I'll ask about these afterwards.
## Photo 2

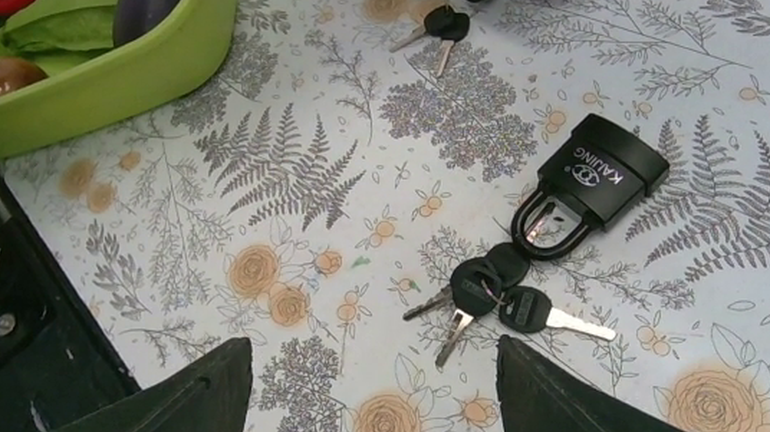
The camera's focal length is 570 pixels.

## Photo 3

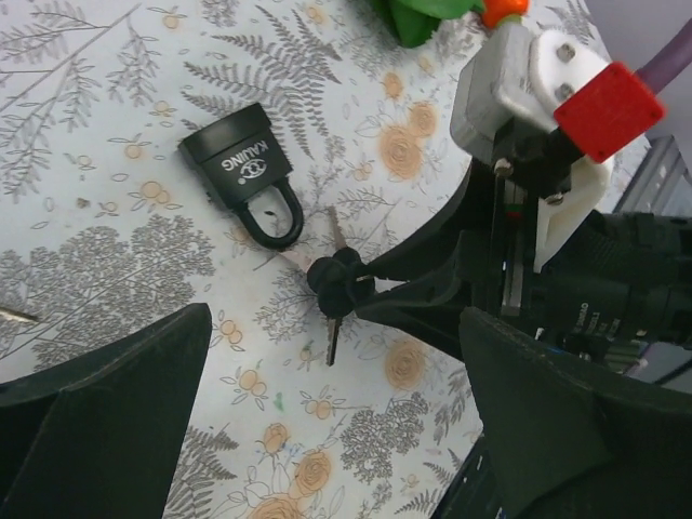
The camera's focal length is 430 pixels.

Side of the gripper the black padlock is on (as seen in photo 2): right
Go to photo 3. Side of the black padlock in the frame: left.
